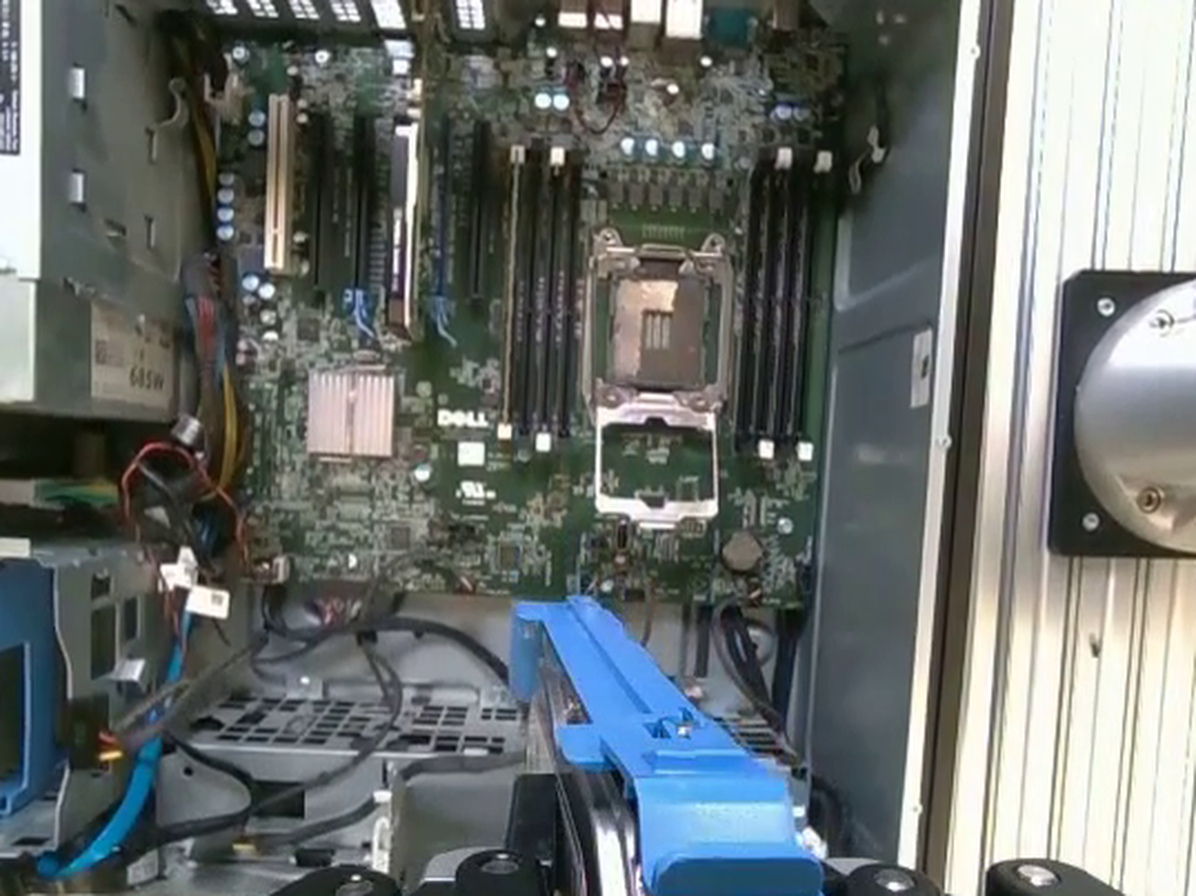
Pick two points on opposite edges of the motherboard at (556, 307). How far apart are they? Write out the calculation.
Real size ≈ 30.9 cm
Endpoints: (239, 295), (825, 318)
Apparent size = √((825 − 239)² + (318 − 295)²) = 586 px
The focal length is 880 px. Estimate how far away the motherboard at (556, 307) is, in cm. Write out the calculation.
Depth = focal length × real size / apparent size = 880 × 30.9 / 586 = 46.4 cm
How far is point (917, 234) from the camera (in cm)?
36.8
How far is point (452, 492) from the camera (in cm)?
47.4
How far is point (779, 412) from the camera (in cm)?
47.3
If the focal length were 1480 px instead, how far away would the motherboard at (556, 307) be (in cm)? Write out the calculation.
Depth = focal length × real size / apparent size = 1480 × 30.9 / 586 = 78.0 cm
